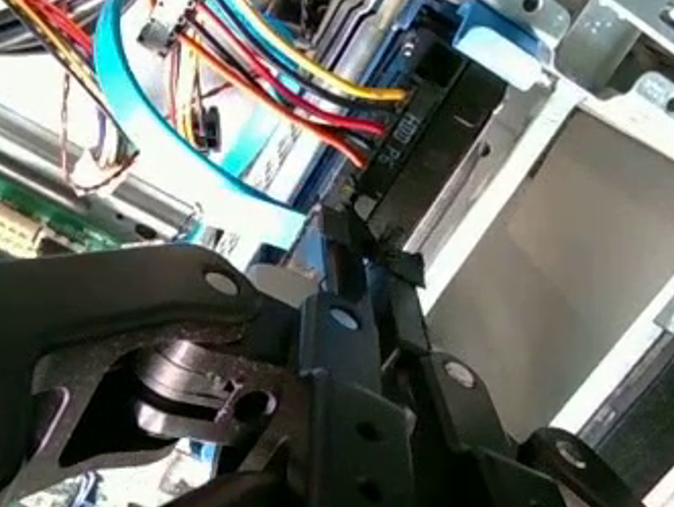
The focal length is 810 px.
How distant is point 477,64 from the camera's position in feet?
0.55

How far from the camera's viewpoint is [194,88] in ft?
0.87

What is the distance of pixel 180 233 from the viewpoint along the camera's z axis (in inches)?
13.04

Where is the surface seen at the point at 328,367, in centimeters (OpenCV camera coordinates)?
(-0.1, 1.6, 10.9)

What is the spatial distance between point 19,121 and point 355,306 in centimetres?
23.1

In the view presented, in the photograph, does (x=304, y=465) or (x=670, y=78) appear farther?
(x=670, y=78)

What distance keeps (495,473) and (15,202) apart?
26.5 centimetres

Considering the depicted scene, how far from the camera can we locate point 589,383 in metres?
0.18

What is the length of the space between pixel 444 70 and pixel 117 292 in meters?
0.10

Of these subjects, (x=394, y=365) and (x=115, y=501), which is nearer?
(x=394, y=365)

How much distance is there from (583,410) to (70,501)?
267 millimetres

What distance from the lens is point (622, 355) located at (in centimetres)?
17.8

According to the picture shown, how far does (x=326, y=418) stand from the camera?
9.1cm

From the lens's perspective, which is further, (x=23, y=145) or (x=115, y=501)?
(x=115, y=501)

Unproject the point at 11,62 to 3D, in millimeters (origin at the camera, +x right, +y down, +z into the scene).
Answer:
(-124, -73, 308)

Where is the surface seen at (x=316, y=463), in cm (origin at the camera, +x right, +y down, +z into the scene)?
(-0.2, 2.2, 8.3)

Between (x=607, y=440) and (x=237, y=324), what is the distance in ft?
0.35

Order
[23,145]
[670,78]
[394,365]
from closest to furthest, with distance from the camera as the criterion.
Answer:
1. [394,365]
2. [670,78]
3. [23,145]

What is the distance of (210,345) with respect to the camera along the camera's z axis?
0.11m

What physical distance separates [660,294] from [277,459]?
11.2 cm

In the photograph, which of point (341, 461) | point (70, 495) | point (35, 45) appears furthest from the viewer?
point (70, 495)

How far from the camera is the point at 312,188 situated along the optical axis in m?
0.19

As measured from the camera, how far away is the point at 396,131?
0.17m
